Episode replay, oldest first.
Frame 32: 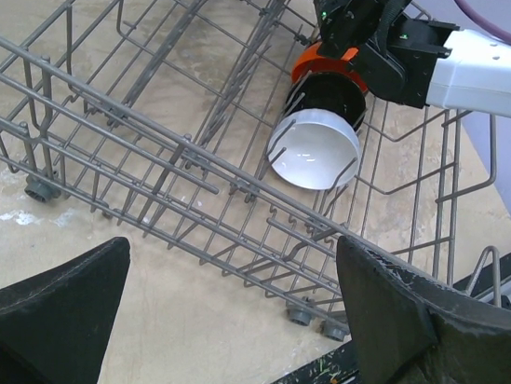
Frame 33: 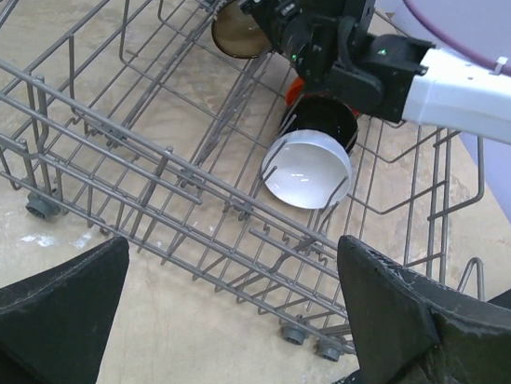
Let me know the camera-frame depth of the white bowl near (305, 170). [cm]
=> about 51.9 centimeters
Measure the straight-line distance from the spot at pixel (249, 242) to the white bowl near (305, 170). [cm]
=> about 12.9 centimeters
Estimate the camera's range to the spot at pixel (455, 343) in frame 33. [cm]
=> about 6.5 centimeters
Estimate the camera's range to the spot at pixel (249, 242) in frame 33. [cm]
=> about 49.6 centimeters
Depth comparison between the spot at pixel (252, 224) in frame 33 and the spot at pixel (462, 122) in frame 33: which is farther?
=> the spot at pixel (252, 224) in frame 33
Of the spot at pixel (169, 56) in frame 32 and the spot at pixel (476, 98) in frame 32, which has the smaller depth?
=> the spot at pixel (476, 98) in frame 32
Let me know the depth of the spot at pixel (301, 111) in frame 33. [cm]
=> about 53.1 centimeters
